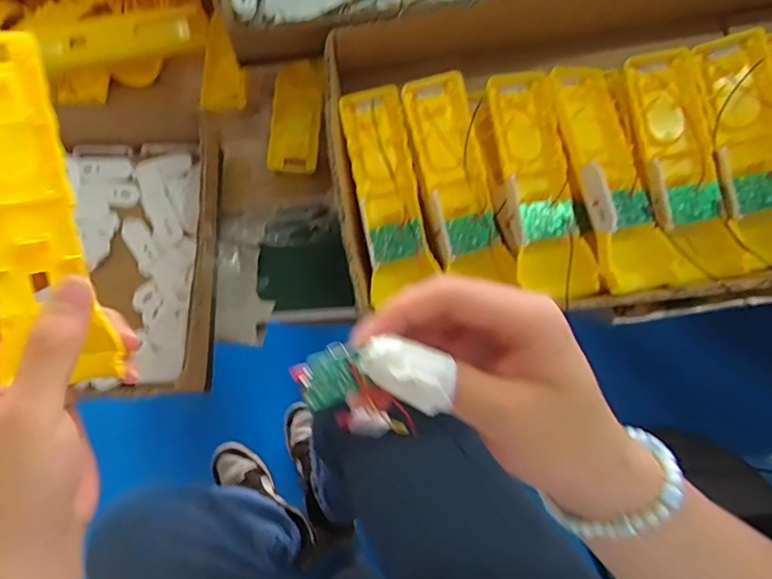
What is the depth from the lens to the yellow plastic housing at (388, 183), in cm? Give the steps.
Opposite edges: (372, 89), (405, 286)
Physical span across the view: about 14.1 cm
Apparent span = sqrt((405 - 372)^2 + (286 - 89)^2) = 200 px
Focal length: about 530 px
Distance from the camera = focal length * physical span / apparent span = 530 * 14.1 / 200 = 37.4 cm
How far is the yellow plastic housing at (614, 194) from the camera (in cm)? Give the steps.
Opposite edges: (580, 67), (646, 291)
Physical span across the view: about 16.2 cm
Apparent span = sqrt((646 - 580)^2 + (291 - 67)^2) = 234 px
Distance from the camera = focal length * physical span / apparent span = 530 * 16.2 / 234 = 36.7 cm
